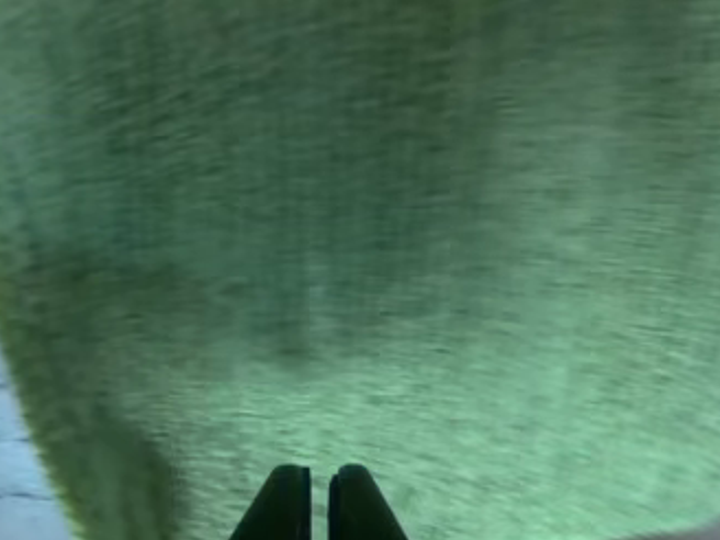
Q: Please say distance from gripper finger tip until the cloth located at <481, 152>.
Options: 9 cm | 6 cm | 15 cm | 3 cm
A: 6 cm
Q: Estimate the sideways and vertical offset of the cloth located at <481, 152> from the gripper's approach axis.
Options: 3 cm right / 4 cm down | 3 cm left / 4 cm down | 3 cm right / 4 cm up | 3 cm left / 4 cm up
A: 3 cm right / 4 cm up
